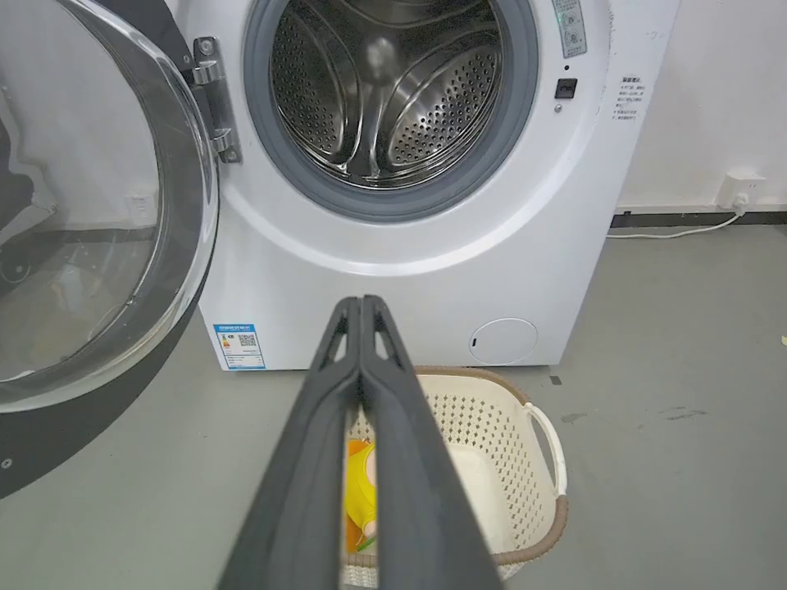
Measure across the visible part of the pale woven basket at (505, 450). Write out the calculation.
Physical span: about 22.8 cm
Endpoints: (472, 368), (547, 551)
Span in the image = sqrt((547 - 472)^2 + (551 - 368)^2) = 198 px
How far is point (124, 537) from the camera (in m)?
0.53
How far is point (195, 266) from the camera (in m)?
0.36
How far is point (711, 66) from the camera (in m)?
0.89
